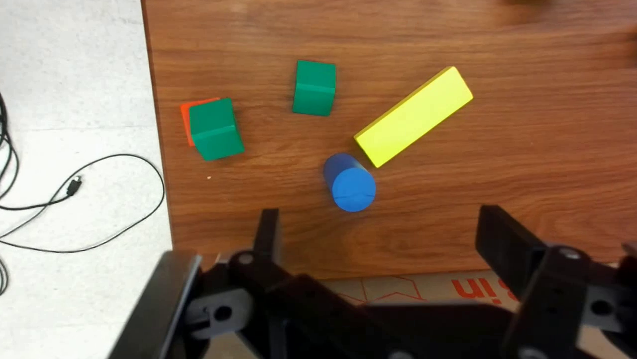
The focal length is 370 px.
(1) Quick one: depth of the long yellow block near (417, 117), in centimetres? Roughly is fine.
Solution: 28 centimetres
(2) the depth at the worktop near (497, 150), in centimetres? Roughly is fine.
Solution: 31 centimetres
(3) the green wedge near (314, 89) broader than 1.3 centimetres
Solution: yes
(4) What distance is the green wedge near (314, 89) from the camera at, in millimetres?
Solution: 269 millimetres
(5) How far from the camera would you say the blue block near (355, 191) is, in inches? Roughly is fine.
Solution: 9 inches
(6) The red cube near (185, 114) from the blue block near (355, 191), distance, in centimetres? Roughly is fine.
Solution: 13 centimetres
